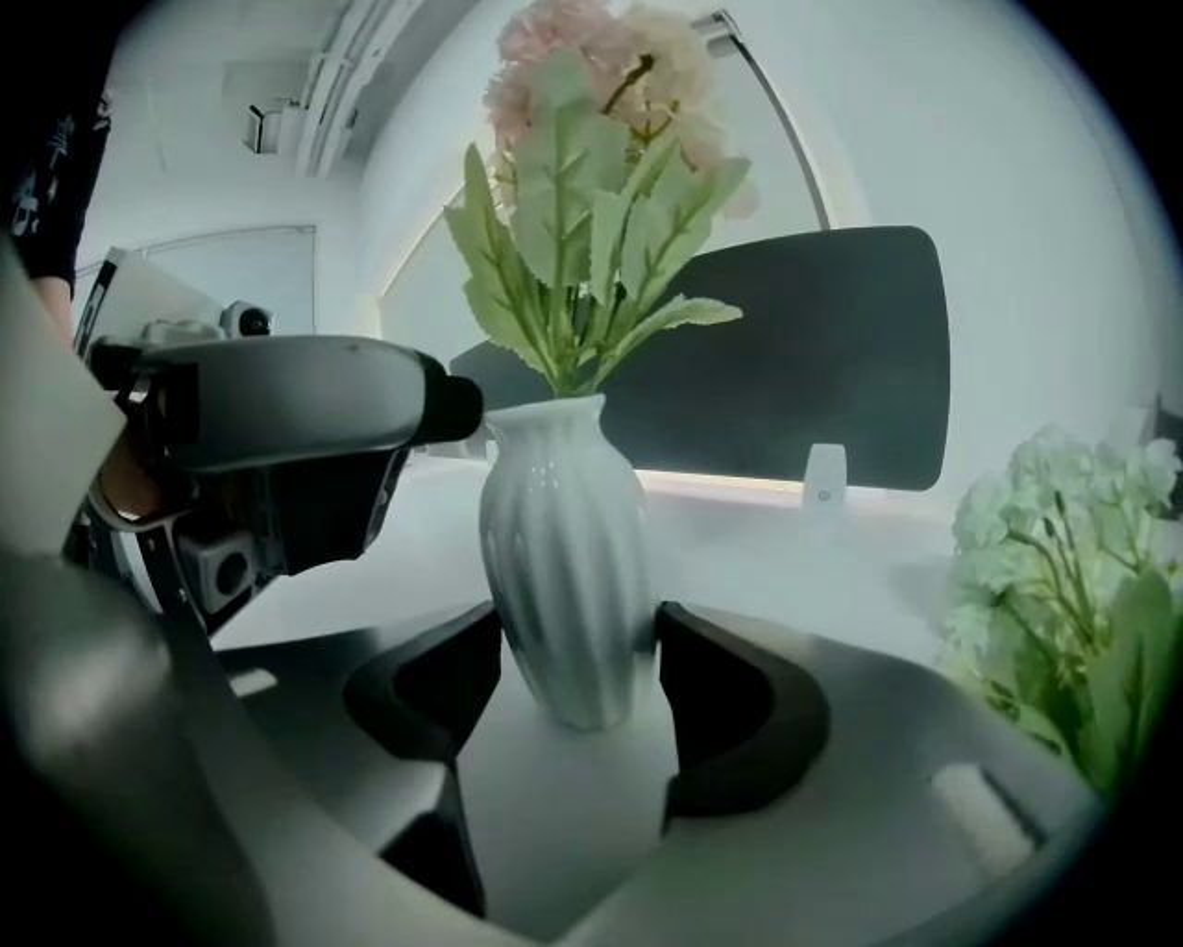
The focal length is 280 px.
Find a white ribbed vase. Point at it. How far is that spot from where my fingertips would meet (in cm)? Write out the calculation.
Where the fingertips would meet: pixel (569, 599), depth ≈ 10.7 cm
White ribbed vase: pixel (564, 555), depth ≈ 6.6 cm
Ahead = object depth - fingertip depth = 6.6 - 10.7 = -4.1 cm
Right of the fingertips ≈ 0.2 cm
Down from the fingertips ≈ -3.2 cm
Straight-line distance = √(ahead² + right² + down²) = √((-4.1)² + 0.2² + (-3.2)²) = 5.2 cm
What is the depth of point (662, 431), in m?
0.319
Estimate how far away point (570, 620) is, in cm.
6.9
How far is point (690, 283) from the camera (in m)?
0.245
